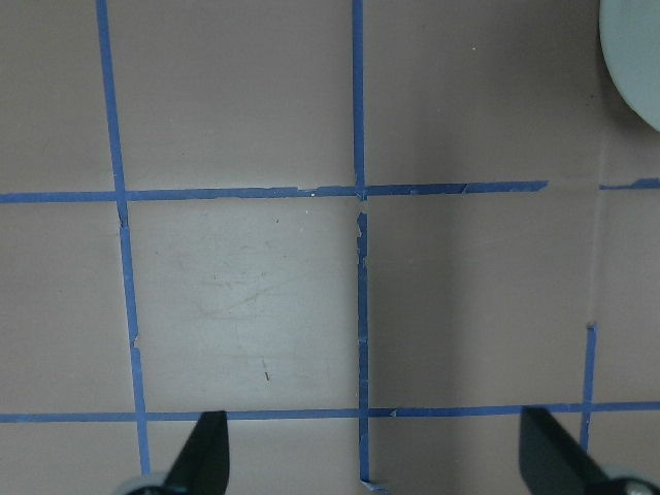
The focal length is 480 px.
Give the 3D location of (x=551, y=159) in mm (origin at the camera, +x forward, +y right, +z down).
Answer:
(468, 214, -88)

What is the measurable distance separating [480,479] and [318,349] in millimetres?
235

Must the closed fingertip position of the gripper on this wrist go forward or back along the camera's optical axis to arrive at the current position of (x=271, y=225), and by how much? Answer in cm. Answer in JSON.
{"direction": "forward", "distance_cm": 31.9}

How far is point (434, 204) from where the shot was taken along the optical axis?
47.6 centimetres

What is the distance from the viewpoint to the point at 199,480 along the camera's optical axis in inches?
4.61

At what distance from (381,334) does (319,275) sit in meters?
0.090

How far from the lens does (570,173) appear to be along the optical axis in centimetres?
47.0

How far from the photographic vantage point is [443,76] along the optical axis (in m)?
0.454

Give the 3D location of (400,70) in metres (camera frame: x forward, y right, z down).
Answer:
(0.453, 0.064, -0.170)

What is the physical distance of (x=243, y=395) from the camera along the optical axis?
20.18 inches

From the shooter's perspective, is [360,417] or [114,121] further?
[360,417]

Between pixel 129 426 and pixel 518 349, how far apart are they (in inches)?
16.74

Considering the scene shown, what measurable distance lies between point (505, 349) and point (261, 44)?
0.391 m

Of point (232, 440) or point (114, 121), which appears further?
point (232, 440)

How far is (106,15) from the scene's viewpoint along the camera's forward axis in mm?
445

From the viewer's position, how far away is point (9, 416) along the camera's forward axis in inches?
20.37

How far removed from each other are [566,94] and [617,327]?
0.803 feet

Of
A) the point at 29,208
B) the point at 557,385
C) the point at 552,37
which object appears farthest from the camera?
the point at 557,385

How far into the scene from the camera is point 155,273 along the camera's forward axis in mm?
489

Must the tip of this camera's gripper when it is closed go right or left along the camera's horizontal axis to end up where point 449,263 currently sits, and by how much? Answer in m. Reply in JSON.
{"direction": "right", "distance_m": 0.106}

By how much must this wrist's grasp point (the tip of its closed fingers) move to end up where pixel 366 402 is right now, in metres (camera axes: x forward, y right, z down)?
(0.354, 0.024, 0.107)

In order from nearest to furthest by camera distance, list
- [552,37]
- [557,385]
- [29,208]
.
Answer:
[552,37], [29,208], [557,385]

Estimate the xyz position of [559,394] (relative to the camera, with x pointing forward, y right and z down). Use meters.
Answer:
(0.512, 0.243, 0.155)

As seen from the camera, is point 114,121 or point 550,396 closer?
point 114,121

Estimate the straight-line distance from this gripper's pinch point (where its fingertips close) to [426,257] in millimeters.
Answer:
339

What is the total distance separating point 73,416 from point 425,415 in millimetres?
381

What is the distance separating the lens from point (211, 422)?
136 millimetres
